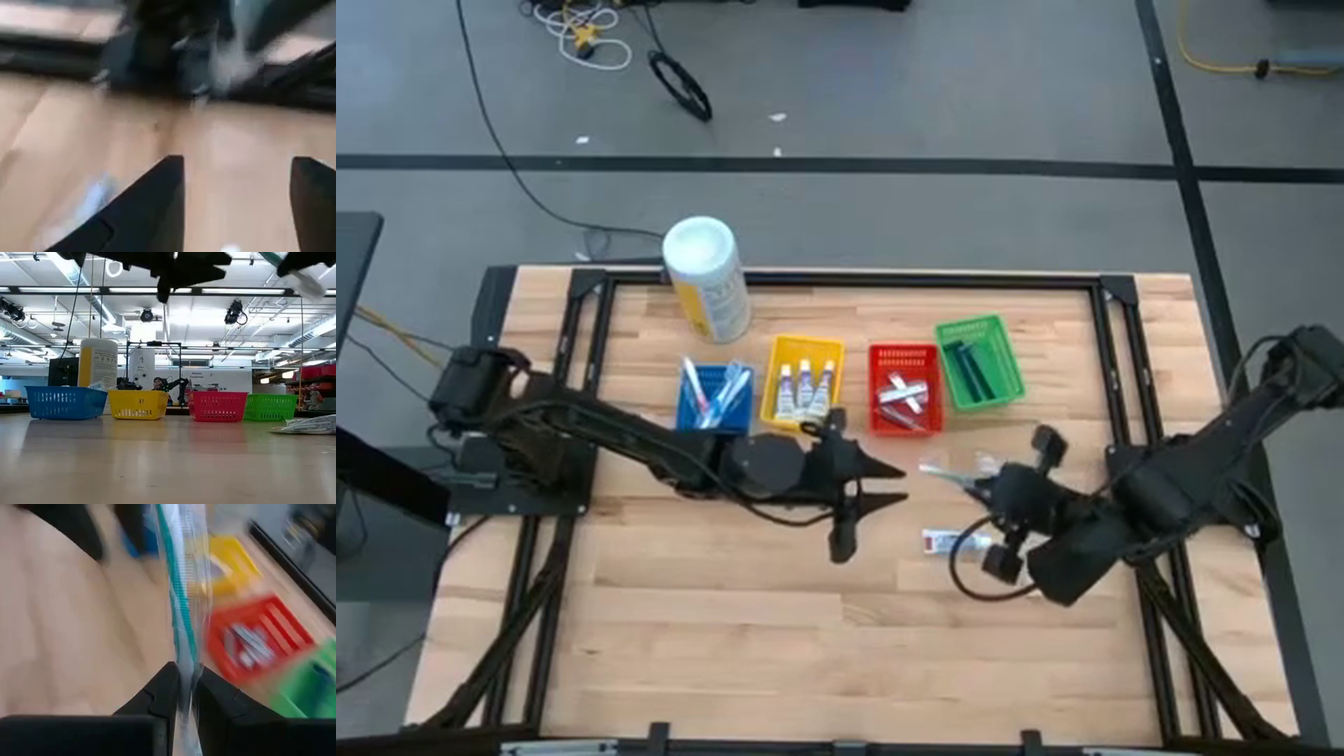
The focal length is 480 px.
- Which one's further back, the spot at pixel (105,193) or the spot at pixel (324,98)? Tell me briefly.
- That's the spot at pixel (324,98).
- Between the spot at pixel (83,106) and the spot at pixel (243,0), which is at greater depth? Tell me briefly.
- I think the spot at pixel (83,106).
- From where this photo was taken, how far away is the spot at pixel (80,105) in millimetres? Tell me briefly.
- Somewhere near 503 mm.
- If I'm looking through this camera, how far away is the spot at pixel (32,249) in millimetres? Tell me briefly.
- About 358 mm.
